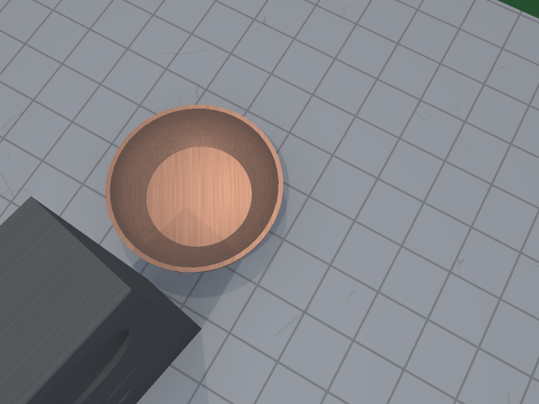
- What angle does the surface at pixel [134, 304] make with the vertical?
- about 0 degrees
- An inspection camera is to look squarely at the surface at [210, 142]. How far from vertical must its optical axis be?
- about 29 degrees
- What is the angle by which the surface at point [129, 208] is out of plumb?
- about 49 degrees
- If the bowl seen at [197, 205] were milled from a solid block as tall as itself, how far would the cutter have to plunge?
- about 1.7 cm
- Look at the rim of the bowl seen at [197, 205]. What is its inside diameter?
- about 8.2 cm
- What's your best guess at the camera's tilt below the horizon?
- about 72 degrees
